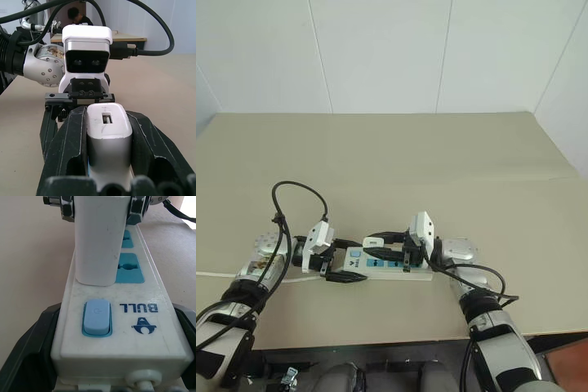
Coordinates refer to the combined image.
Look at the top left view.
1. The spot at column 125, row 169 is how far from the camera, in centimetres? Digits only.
8.1
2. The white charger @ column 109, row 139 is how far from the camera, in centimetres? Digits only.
7.3
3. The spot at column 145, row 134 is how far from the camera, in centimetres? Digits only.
6.7
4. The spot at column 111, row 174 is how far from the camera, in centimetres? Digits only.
8.2
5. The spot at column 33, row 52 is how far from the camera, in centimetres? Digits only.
22.9
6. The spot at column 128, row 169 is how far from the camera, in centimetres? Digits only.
8.3
